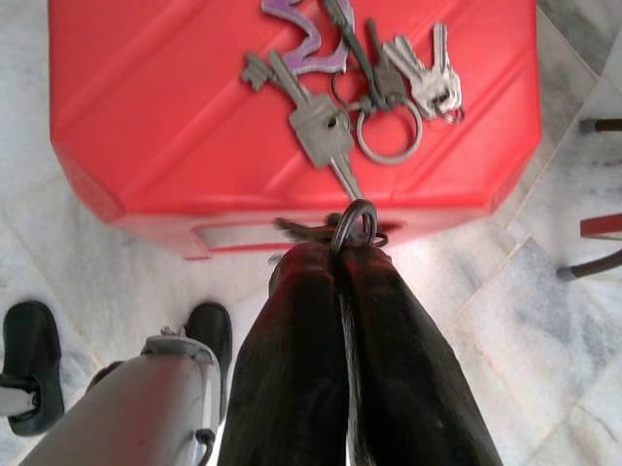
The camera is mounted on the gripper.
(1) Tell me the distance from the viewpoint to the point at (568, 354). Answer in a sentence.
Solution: I'd estimate 69.1 centimeters.
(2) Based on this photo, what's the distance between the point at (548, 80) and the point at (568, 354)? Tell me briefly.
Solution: About 49.6 centimeters apart.
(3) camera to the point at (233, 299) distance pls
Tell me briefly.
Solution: Maybe 62.6 centimeters.
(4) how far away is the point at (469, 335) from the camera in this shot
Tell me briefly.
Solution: About 67.1 centimeters from the camera.
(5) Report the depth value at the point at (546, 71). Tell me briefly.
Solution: 70.2 centimeters, roughly.
